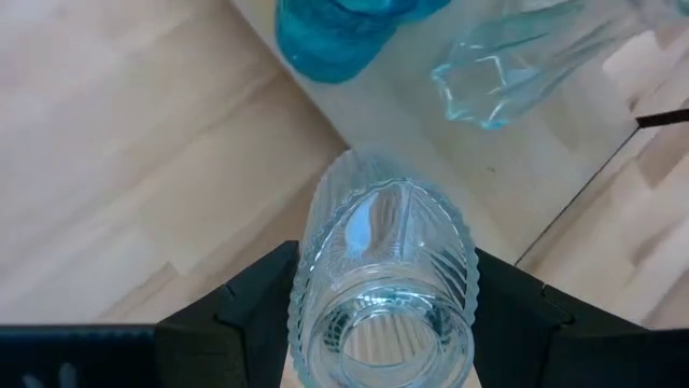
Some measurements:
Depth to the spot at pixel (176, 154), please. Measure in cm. approximately 23.5 cm
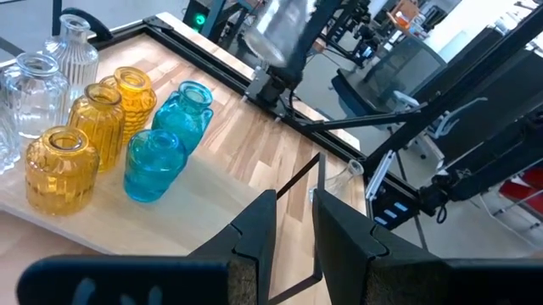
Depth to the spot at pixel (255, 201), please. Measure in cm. approximately 9.3 cm
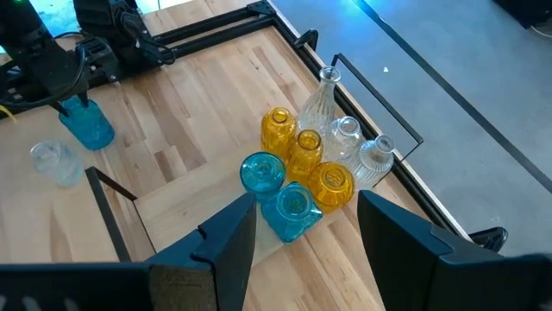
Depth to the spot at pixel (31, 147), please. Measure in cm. approximately 54.7 cm
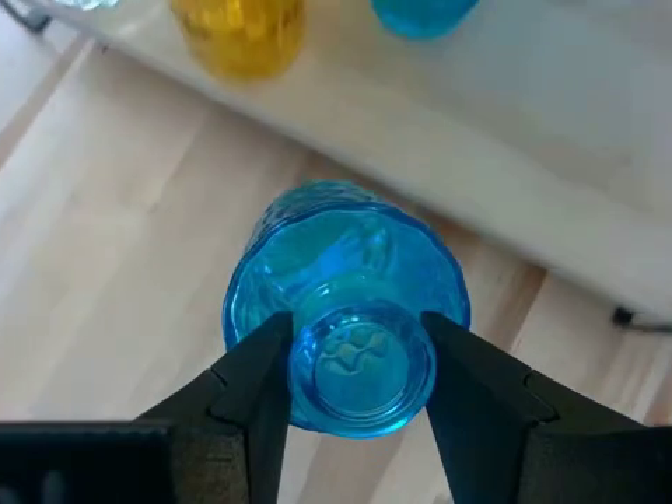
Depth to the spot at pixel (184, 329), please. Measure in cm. approximately 25.4 cm
